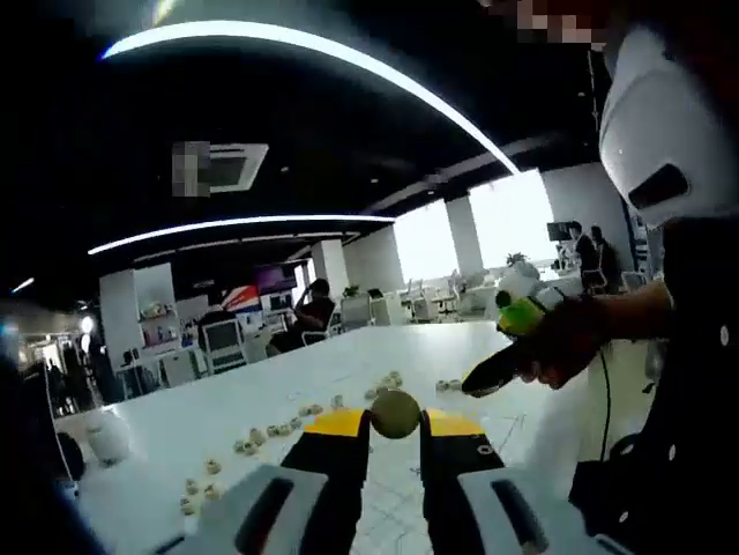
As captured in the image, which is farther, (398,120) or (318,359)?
(398,120)

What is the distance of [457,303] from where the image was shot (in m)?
4.755

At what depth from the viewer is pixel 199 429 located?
36.8cm

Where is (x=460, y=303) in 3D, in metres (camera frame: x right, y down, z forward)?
(1.462, 0.073, 4.765)

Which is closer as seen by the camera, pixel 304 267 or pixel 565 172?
pixel 565 172

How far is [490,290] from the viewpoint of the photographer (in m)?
2.231

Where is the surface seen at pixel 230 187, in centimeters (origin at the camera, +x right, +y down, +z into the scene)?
(-181.5, -129.2, 215.9)

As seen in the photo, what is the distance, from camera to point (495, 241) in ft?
14.281

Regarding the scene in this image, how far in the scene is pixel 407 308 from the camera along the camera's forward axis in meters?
4.958

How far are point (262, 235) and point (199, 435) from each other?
5.260 meters

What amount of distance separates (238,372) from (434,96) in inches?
97.52

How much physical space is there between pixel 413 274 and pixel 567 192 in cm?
389.9

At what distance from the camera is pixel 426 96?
1584mm

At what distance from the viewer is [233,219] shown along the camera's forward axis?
322.4 cm

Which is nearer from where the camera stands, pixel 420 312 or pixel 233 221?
pixel 233 221

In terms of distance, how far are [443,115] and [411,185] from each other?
208.6 cm

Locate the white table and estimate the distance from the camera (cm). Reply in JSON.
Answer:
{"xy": [346, 368], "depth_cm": 70.8}

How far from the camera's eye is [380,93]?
5.509 ft
